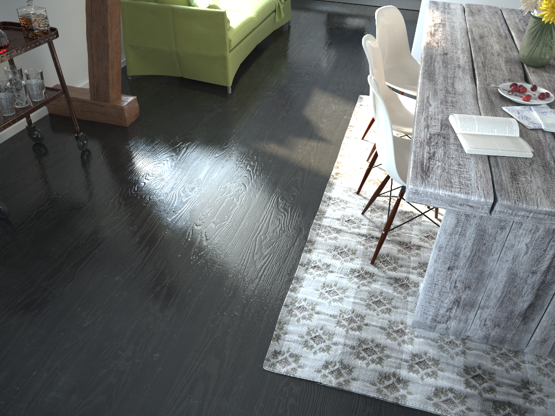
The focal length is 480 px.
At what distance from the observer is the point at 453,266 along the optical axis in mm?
1705

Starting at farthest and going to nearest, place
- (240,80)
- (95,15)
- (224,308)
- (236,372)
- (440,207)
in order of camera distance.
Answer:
(240,80)
(95,15)
(224,308)
(236,372)
(440,207)

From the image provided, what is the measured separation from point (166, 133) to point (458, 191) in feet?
7.52

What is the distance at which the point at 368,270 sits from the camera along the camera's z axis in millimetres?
2181

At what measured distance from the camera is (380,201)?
2633 mm

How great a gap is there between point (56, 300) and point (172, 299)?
47 cm

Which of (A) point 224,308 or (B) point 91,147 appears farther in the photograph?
(B) point 91,147

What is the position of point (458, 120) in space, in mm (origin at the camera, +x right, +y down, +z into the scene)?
(604, -292, 1601)

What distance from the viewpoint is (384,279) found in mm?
2140

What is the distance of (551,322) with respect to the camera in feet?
5.66

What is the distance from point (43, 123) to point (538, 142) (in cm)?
298

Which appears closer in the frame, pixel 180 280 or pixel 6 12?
pixel 180 280

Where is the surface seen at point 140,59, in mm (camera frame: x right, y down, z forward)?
(-1100, -1196, 3863)

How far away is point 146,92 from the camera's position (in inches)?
147

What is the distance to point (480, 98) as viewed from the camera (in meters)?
1.86

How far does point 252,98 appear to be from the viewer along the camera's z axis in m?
3.71

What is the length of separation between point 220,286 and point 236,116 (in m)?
1.70

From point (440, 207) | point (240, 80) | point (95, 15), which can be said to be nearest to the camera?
point (440, 207)

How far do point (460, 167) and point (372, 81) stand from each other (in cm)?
66

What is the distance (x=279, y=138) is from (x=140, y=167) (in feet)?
3.05

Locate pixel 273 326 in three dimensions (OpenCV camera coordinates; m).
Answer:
(-0.02, 0.47, 1.91)

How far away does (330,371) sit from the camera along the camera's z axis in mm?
1735

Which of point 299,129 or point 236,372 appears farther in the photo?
point 299,129
